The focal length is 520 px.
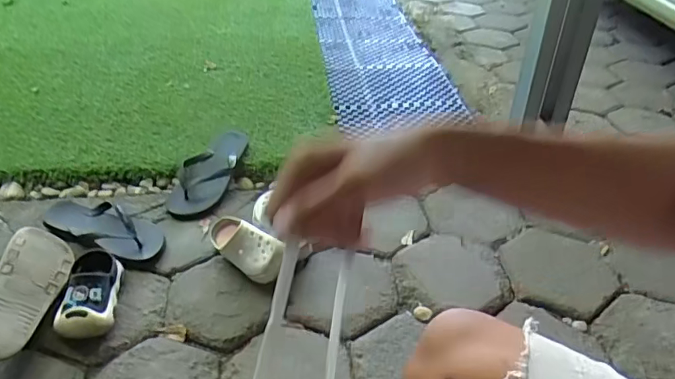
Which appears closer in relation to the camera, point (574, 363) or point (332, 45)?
point (574, 363)

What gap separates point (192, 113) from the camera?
1363 mm

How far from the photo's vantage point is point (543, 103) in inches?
44.15

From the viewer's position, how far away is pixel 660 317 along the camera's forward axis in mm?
868

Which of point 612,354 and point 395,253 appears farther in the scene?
point 395,253

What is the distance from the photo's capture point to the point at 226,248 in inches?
35.88

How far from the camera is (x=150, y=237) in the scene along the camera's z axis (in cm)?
99.7

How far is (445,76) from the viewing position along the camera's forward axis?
159.9 centimetres

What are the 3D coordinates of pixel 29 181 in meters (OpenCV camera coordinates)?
(-0.669, -0.016, 1.125)

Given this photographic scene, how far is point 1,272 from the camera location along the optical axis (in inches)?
32.67

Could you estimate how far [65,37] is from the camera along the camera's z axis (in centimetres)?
172.2

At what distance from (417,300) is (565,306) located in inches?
9.90

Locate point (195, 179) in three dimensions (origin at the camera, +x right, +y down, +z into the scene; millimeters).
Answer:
(-303, -22, 1107)

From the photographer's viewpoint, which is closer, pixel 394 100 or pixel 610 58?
pixel 394 100

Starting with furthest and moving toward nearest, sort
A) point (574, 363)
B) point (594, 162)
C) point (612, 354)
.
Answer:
point (612, 354) → point (574, 363) → point (594, 162)

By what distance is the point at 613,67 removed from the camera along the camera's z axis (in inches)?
70.44

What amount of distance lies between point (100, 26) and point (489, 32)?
150.4cm

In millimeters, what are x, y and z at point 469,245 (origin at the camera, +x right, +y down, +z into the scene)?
(255, 109, 996)

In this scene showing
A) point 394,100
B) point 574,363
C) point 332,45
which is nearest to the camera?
point 574,363

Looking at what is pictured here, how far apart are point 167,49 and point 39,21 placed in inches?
21.68

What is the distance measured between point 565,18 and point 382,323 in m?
0.658

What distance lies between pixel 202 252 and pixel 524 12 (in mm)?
1875

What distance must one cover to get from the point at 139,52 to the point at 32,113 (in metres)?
0.404
